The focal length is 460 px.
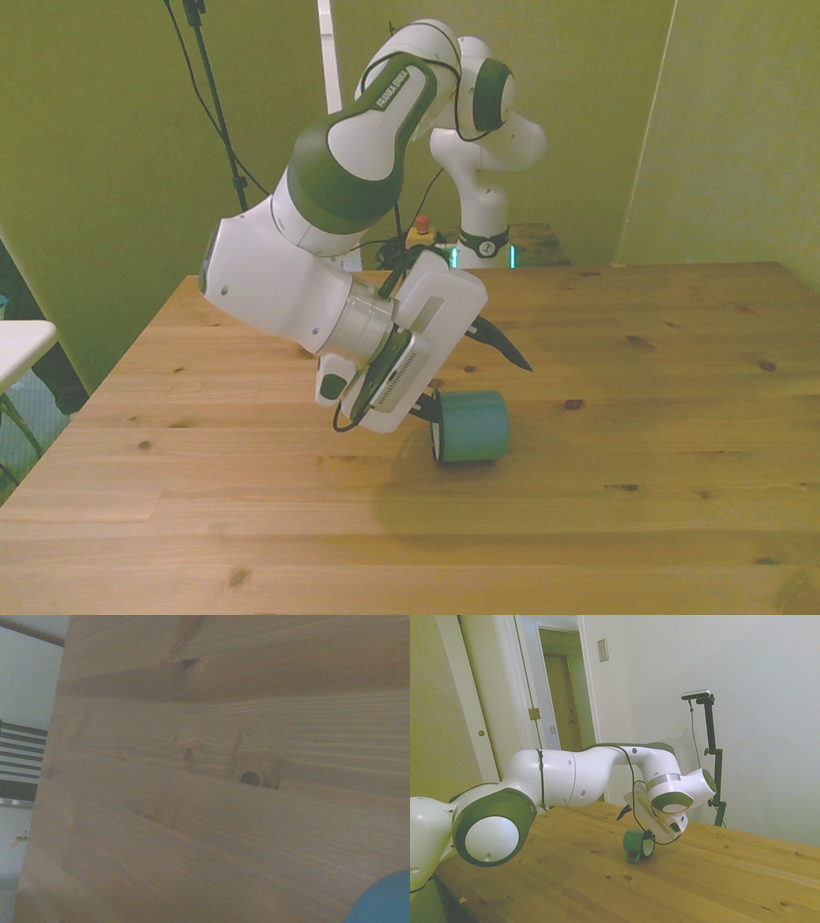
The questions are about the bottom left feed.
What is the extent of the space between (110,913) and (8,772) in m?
1.691

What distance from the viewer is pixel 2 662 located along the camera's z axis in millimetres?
1912

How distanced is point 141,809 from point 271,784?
0.537 feet

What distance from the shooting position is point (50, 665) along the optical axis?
1.997m

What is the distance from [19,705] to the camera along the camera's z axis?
6.391 feet

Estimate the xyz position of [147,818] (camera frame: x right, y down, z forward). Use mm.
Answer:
(-50, 43, 397)

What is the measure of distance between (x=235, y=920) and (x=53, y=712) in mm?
484

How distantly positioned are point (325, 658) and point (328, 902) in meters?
0.135

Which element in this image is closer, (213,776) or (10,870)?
(213,776)

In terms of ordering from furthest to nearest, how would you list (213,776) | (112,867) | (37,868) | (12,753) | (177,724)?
(12,753) > (37,868) > (112,867) > (177,724) > (213,776)

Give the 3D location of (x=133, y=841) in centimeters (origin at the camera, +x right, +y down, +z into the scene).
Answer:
(-6.4, 6.6, 41.0)

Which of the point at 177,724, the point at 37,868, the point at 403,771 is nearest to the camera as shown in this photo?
the point at 403,771

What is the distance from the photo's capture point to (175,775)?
1.223 feet

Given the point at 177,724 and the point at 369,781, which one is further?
the point at 177,724

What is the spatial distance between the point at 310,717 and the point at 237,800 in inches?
2.98

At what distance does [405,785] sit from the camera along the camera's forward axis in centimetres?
21.3

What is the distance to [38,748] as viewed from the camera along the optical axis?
199.0cm

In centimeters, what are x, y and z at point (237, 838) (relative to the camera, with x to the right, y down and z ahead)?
(2.1, 4.5, 29.9)

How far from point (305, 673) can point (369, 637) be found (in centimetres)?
4.3

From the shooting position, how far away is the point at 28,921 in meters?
0.589

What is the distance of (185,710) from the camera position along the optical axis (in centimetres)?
37.7

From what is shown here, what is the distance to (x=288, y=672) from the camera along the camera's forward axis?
0.287m

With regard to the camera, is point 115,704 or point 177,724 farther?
point 115,704
